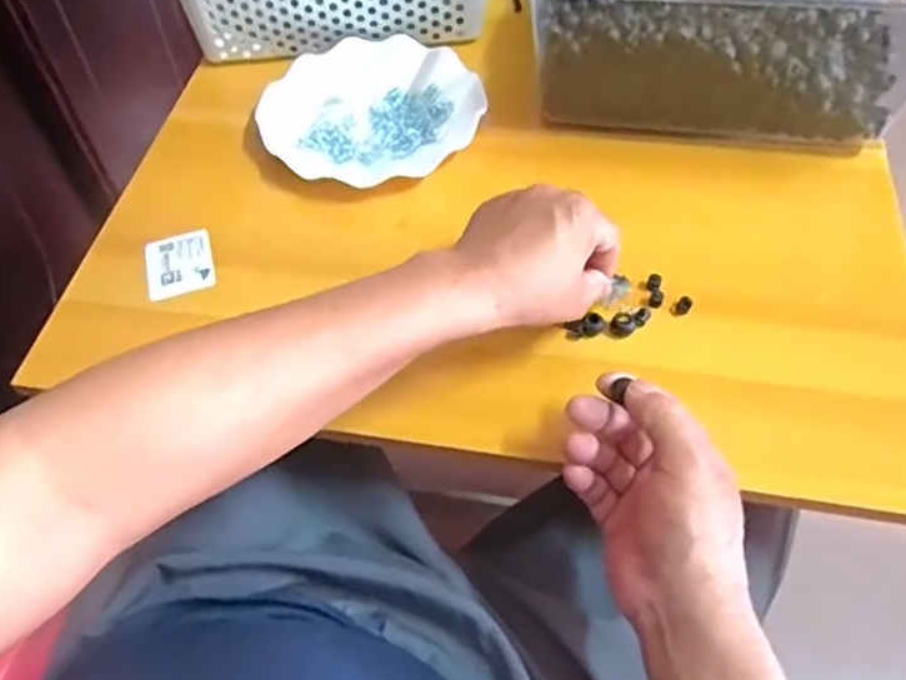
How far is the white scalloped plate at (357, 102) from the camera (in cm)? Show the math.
Endpoints: (257, 131), (484, 88)
Real size ≈ 20.1 cm
Size in pixels = √((484 - 257)² + (131 - 88)²) = 231 px
Focal length ≈ 760 px
Distance from the camera = focal length × real size / size in pixels = 760 × 20.1 / 231 = 66.1 cm
